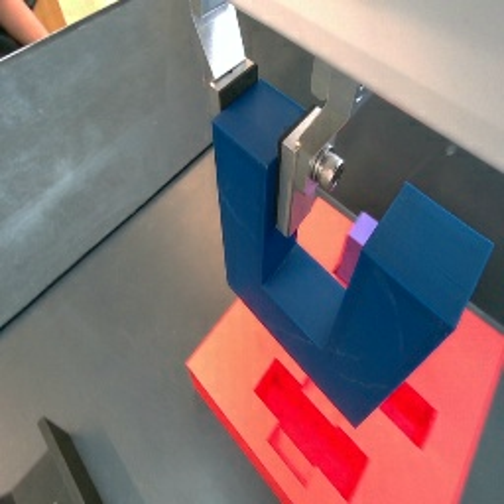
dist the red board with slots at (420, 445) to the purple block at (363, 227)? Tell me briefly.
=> 6.1 inches
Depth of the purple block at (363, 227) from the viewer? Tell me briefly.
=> Depth: 11.9 inches.
